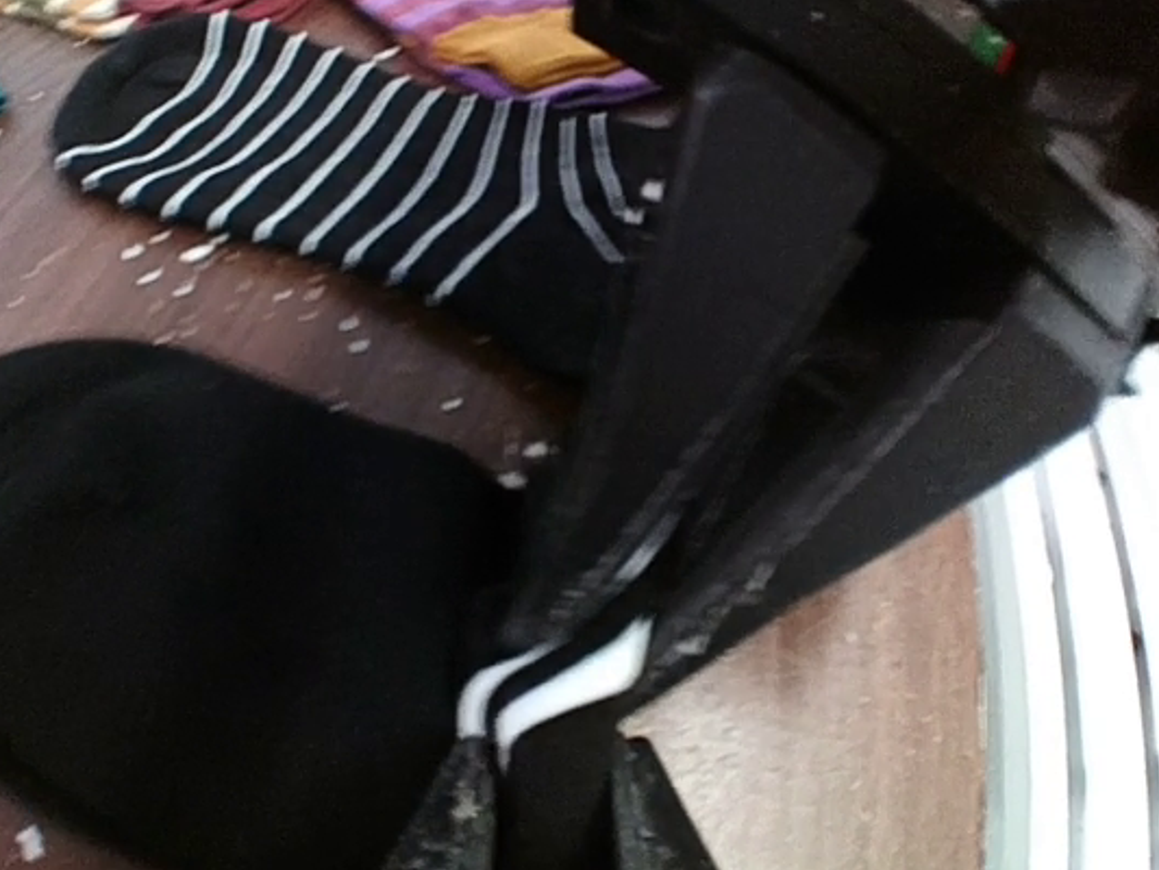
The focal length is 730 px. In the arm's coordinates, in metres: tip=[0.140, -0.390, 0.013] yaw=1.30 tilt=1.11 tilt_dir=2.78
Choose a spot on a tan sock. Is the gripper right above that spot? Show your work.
Tan sock: at (531, 48)
Going straight down, the gripper lands at: (542, 764)
Offset right in the picture ~ -0.006 m
Offset up in the picture ~ 0.188 m
Picture right, in the arm's axes = (cos(yaw), sin(yaw)) = (cos(1.30), sin(1.30)) = (0.267, 0.964)
Picture up, in the arm's axes = (-sin(yaw), cos(yaw)) = (-0.964, 0.267)
Move = offset right * picture right + offset up * picture up = -0.006 * (0.267, 0.964) + 0.188 * (-0.964, 0.267) = (-0.183, 0.044) m
Target = tip + move = (0.140, -0.390) + (-0.183, 0.044) = (-0.043, -0.346) m
Distance to move = sqrt((-0.183)**2 + 0.044**2) = 0.188 m
Lined up (within 0.02 m)? 0.188 >= 0.02, so no
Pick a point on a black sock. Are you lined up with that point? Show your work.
Black sock: at (183, 586)
Going straight down, the gripper lands at: (542, 764)
Offset right in the picture ~ -0.055 m
Offset up in the picture ~ 0.021 m
Picture right, in the arm's axes = (cos(yaw), sin(yaw)) = (cos(1.30), sin(1.30)) = (0.267, 0.964)
Picture up, in the arm's axes = (-sin(yaw), cos(yaw)) = (-0.964, 0.267)
Move = offset right * picture right + offset up * picture up = -0.055 * (0.267, 0.964) + 0.021 * (-0.964, 0.267) = (-0.035, -0.047) m
Target = tip + move = (0.140, -0.390) + (-0.035, -0.047) = (0.105, -0.437) m
Distance to move = sqrt((-0.035)**2 + (-0.047)**2) = 0.059 m
Lined up (within 0.02 m)? 0.059 >= 0.02, so no
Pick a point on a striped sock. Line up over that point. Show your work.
Striped sock: at (479, 205)
Going straight down, the gripper lands at: (542, 764)
Offset right in the picture ~ -0.014 m
Offset up in the picture ~ 0.119 m
Picture right, in the arm's axes = (cos(yaw), sin(yaw)) = (cos(1.30), sin(1.30)) = (0.267, 0.964)
Picture up, in the arm's axes = (-sin(yaw), cos(yaw)) = (-0.964, 0.267)
Move = offset right * picture right + offset up * picture up = -0.014 * (0.267, 0.964) + 0.119 * (-0.964, 0.267) = (-0.118, 0.018) m
Target = tip + move = (0.140, -0.390) + (-0.118, 0.018) = (0.022, -0.372) m
Distance to move = sqrt((-0.118)**2 + 0.018**2) = 0.119 m
Lined up already (within 0.02 m)? 0.119 >= 0.02, so no
